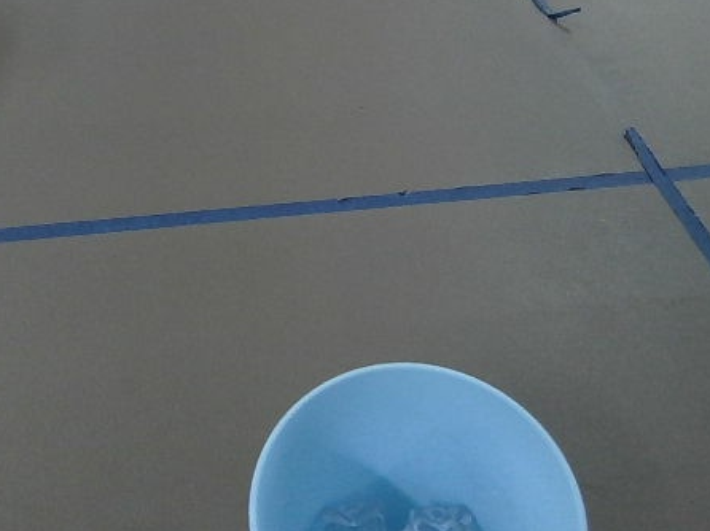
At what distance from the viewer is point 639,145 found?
40.4cm

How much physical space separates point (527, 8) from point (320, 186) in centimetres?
23.4

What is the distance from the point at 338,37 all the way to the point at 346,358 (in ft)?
0.838

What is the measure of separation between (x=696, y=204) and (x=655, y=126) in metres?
0.065

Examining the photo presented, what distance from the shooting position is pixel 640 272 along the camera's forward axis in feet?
1.116

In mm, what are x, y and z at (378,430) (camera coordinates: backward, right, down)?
(-212, 6, 47)

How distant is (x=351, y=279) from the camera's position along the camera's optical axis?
0.333 metres

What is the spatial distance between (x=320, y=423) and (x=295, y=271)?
0.140 metres

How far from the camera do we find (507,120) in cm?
41.8

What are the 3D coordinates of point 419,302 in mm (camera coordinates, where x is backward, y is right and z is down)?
(-324, 28, 16)

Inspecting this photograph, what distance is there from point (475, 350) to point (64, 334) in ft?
0.560

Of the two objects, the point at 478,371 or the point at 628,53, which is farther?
the point at 628,53

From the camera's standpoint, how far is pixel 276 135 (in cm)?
40.4

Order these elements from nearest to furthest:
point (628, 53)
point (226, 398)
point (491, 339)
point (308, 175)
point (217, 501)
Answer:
point (217, 501), point (226, 398), point (491, 339), point (308, 175), point (628, 53)

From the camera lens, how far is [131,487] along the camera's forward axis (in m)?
0.263

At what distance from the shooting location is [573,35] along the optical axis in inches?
19.07

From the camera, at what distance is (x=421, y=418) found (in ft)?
0.686

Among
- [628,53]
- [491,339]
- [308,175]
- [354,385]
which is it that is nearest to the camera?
[354,385]

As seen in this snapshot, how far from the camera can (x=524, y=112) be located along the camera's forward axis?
0.424 m

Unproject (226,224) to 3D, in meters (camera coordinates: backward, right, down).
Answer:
(-0.355, -0.062, -0.020)

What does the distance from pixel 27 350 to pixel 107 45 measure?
240mm

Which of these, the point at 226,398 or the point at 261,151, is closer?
the point at 226,398

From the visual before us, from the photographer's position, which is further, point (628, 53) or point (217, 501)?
point (628, 53)
